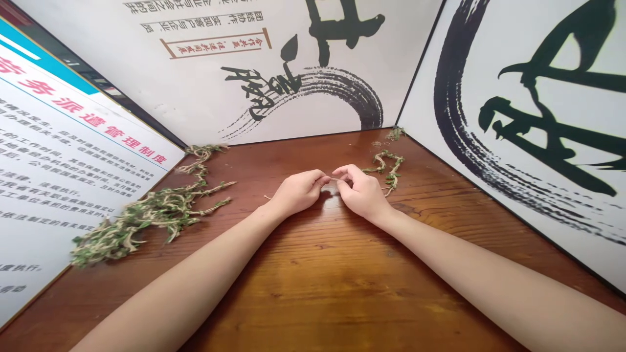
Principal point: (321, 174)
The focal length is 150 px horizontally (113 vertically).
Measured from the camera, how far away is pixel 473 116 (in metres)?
0.289

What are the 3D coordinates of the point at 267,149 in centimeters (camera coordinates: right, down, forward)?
(-17.0, -10.7, 48.7)

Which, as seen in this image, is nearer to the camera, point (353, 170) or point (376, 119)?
point (353, 170)

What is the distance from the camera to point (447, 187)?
326 millimetres

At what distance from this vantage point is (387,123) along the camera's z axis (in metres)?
0.529

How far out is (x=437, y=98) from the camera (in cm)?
35.2

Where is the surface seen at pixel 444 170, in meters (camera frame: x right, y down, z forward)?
(0.290, -0.017, 0.364)

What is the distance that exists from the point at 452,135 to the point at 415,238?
31.1 centimetres

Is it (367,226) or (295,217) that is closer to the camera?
(367,226)

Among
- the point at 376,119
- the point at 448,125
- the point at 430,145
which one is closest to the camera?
the point at 448,125

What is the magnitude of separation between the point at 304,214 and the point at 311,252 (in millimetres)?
84

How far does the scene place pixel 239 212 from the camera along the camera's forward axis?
322mm

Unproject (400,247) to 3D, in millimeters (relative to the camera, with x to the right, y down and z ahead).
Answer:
(123, 151, 242)

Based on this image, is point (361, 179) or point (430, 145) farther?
point (430, 145)

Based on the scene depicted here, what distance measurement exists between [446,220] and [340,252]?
203 millimetres

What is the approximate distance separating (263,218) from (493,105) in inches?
17.73

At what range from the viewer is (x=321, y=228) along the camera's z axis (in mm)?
276

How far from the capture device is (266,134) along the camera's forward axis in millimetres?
504

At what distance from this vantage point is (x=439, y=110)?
1.161 ft

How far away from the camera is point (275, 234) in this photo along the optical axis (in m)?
0.277

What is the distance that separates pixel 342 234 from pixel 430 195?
0.680 ft

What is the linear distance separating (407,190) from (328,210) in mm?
174

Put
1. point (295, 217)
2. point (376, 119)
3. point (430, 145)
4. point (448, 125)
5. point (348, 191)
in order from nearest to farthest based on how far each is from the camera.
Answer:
point (348, 191) → point (295, 217) → point (448, 125) → point (430, 145) → point (376, 119)
